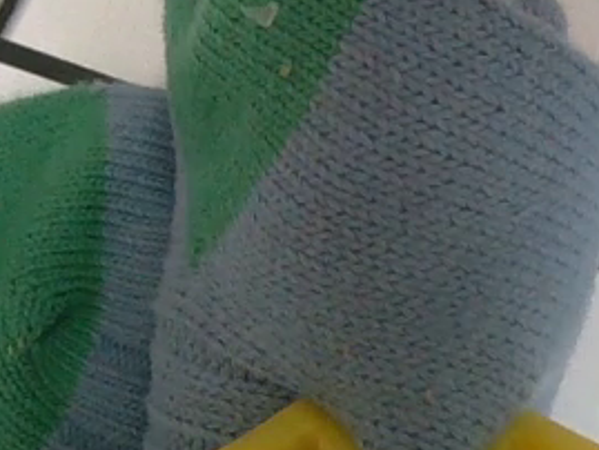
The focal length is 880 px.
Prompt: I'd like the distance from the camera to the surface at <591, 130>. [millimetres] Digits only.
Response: 85

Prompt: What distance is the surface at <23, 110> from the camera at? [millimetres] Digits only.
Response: 128

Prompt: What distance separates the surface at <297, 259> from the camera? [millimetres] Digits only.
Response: 83

